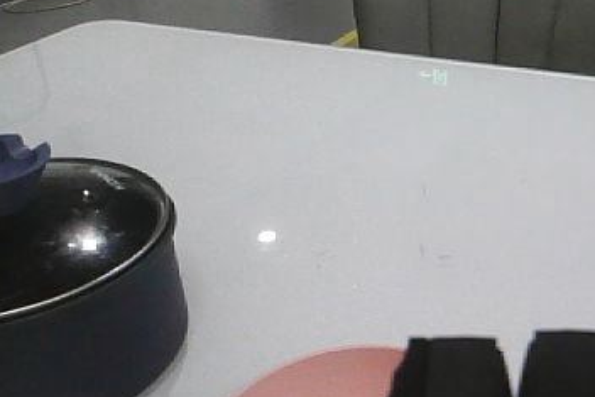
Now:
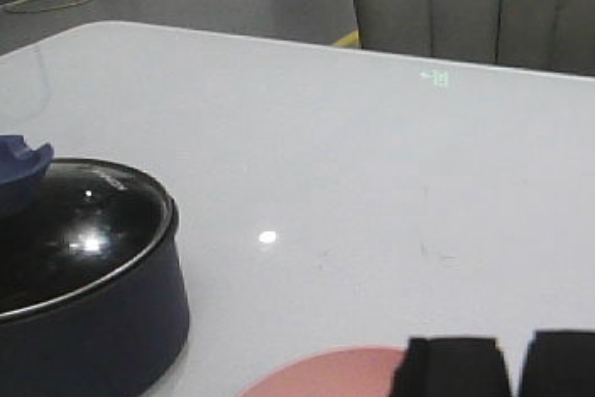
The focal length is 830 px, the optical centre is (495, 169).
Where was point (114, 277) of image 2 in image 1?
[111, 277]
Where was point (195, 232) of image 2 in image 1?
[193, 231]
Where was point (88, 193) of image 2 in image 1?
[86, 192]
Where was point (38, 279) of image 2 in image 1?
[35, 279]
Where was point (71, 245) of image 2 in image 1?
[69, 245]
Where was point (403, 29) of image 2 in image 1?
[402, 28]
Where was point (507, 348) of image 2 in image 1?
[507, 348]
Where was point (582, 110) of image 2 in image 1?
[581, 109]
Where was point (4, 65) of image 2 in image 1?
[2, 64]
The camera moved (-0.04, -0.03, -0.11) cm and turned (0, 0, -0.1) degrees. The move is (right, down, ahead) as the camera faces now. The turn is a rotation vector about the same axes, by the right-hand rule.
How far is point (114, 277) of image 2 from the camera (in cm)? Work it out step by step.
Same point in image 1: (111, 277)
Lens distortion: small
With the camera's turn undone = (111, 277) rotated by (0, 0, 0.1) degrees = (111, 276)
Parallax in x = 111 − 114 = -3 px, too small to triangulate
Estimated depth ≈ 44.4 cm
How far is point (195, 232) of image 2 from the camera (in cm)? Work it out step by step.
Same point in image 1: (193, 231)
Lens distortion: small
With the camera's turn undone = (193, 231) rotated by (0, 0, 0.1) degrees = (193, 230)
Parallax in x = 193 − 195 = -2 px, too small to triangulate
Estimated depth ≈ 65.3 cm
